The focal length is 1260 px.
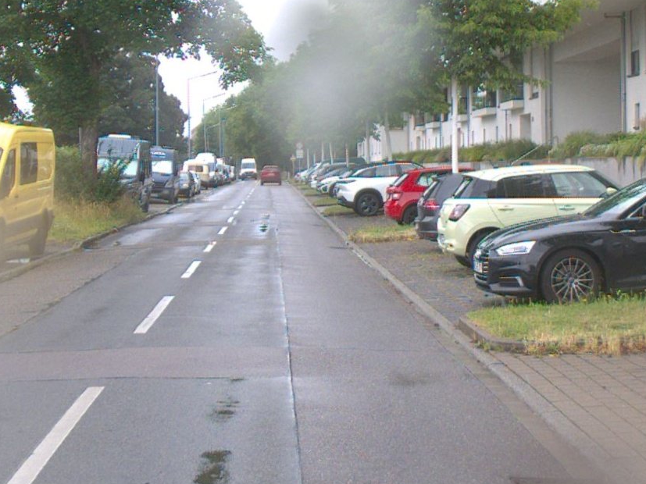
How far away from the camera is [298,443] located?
23.7 feet

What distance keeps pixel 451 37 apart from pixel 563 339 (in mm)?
17957

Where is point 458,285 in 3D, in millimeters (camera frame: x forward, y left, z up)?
(17591, -1868, -564)

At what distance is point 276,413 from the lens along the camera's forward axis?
26.8 feet

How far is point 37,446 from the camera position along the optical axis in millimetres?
7145

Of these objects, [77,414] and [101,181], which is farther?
[101,181]

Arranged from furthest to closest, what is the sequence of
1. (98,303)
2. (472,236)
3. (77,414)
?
(472,236) → (98,303) → (77,414)

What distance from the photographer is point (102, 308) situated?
1479cm

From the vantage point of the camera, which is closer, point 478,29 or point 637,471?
point 637,471

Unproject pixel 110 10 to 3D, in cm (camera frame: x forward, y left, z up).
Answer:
(3548, 603, 626)

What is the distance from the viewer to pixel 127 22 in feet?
118

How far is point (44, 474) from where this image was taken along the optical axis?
22.2 ft

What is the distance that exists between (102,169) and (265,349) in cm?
2869

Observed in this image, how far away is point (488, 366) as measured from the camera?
10.4 m

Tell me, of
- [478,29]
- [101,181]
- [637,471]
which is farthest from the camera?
[101,181]

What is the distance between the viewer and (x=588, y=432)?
25.4 feet

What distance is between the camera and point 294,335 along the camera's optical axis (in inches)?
476

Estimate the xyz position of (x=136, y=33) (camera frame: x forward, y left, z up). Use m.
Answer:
(36.48, 5.45, 5.82)

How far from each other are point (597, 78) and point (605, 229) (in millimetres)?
45624

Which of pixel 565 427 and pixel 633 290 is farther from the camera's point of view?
pixel 633 290

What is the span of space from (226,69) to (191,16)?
6.69 ft

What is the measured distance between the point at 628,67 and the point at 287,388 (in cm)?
3977

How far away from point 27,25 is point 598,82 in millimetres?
30113
